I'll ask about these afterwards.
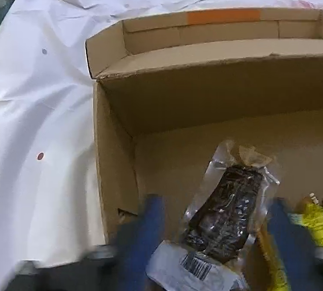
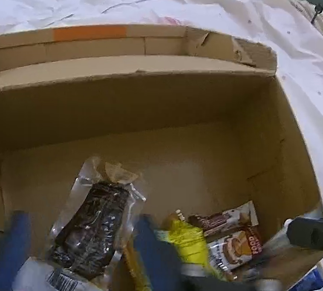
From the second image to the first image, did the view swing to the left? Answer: yes
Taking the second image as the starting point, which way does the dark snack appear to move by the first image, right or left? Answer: right
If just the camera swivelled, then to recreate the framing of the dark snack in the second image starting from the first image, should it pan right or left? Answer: right
